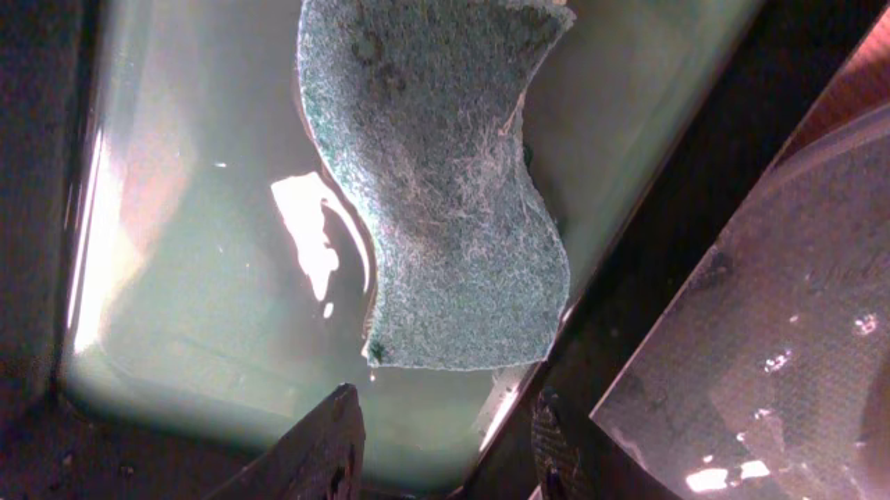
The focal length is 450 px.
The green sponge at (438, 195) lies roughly 6.0 cm from the fingertips.
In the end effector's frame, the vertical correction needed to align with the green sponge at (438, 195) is 2.9 cm up.
